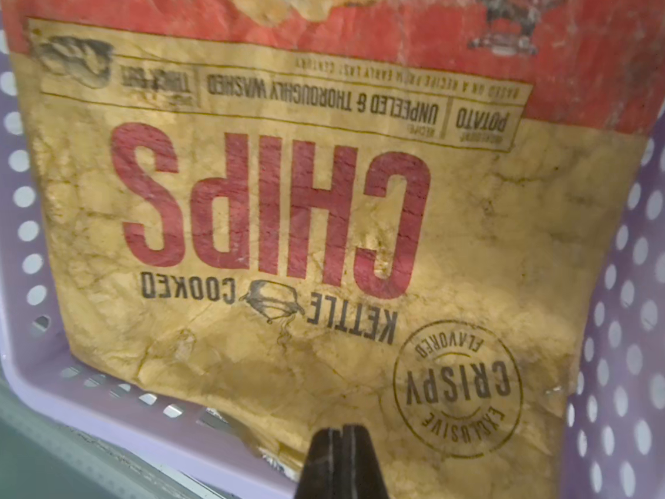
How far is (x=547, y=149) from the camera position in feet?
0.41

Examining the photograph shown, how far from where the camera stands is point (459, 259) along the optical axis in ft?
0.47

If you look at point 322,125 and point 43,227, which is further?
point 43,227

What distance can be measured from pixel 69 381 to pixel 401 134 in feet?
0.58

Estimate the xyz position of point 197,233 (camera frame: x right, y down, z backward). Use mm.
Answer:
(-52, -6, -155)

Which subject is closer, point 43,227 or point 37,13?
point 37,13

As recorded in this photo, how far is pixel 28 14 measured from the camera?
0.13m

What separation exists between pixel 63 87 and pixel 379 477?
0.15m

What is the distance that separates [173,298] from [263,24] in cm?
10.7

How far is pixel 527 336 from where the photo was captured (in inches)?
5.82

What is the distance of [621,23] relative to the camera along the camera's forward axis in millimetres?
106

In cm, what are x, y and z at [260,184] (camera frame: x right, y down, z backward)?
(-2.6, -2.2, -14.2)

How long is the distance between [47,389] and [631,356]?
23.1 cm

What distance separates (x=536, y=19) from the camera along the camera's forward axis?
0.351 ft

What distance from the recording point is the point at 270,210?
0.15 meters

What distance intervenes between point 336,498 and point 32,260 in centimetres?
17.7

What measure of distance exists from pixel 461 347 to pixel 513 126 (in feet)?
0.26

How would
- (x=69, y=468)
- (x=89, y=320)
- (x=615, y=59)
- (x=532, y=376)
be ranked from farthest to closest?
(x=69, y=468), (x=89, y=320), (x=532, y=376), (x=615, y=59)

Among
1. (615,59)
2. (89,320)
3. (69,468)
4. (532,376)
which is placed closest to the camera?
(615,59)

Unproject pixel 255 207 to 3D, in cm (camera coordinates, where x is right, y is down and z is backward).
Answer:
(-2.9, -1.5, -14.7)

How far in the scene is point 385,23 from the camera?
113 mm

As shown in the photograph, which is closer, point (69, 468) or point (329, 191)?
point (329, 191)

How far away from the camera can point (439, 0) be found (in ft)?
0.35
